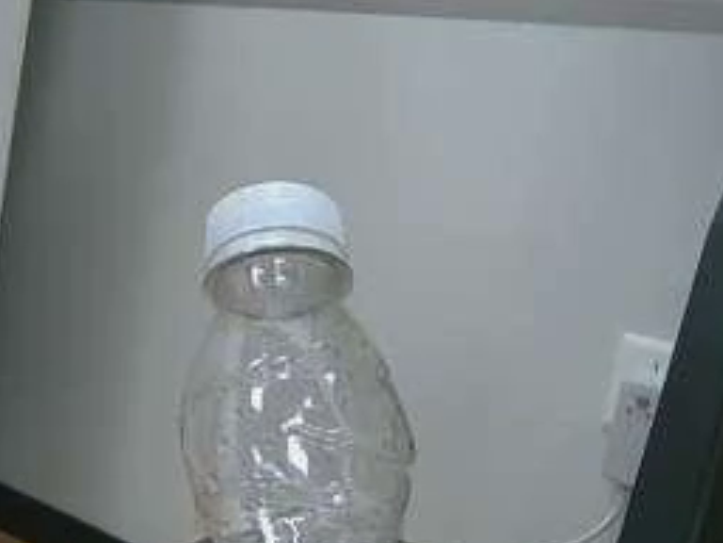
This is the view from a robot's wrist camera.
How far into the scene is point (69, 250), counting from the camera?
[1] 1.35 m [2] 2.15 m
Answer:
[1] 1.35 m
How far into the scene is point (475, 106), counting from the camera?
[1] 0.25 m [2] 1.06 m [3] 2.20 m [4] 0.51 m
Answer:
[2] 1.06 m
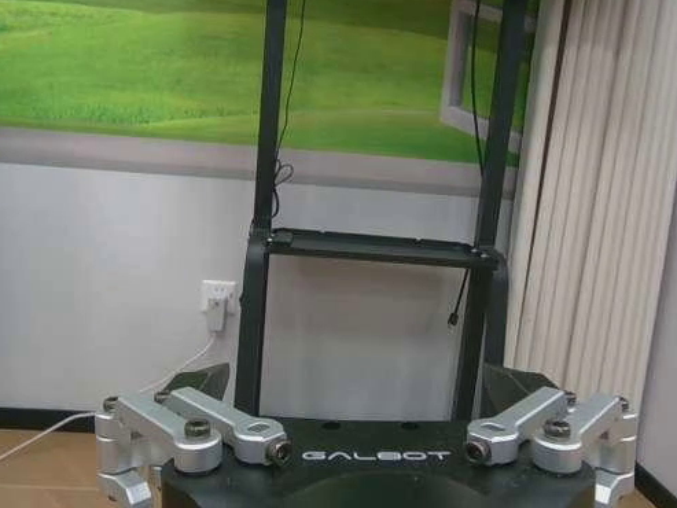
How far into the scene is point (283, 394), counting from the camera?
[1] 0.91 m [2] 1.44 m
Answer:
[2] 1.44 m
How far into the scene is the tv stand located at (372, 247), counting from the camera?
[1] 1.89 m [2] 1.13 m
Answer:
[2] 1.13 m
